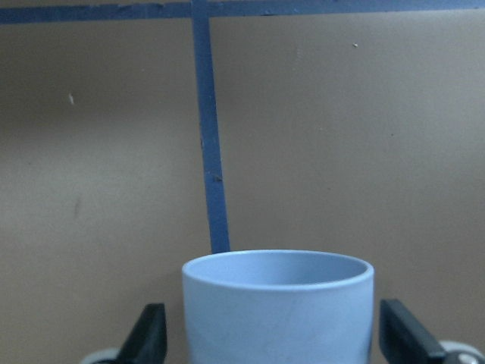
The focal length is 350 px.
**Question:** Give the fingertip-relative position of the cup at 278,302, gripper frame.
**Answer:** The cup at 278,302 is 0.2cm right, 1.3cm up and 2.2cm back.

